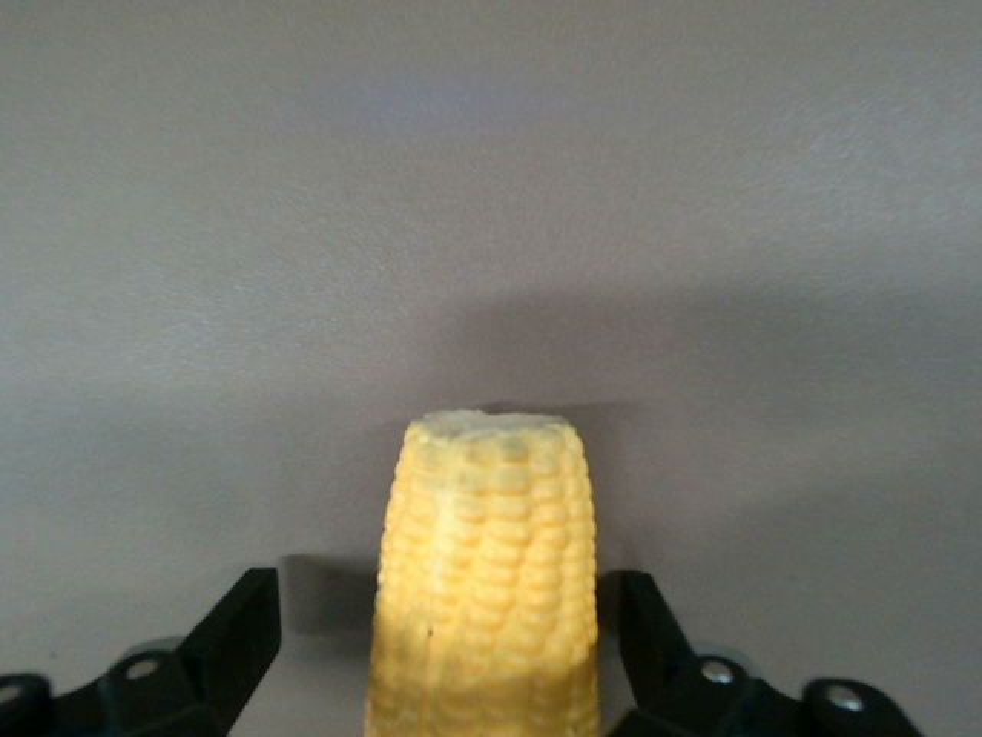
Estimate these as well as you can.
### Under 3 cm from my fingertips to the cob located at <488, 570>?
no

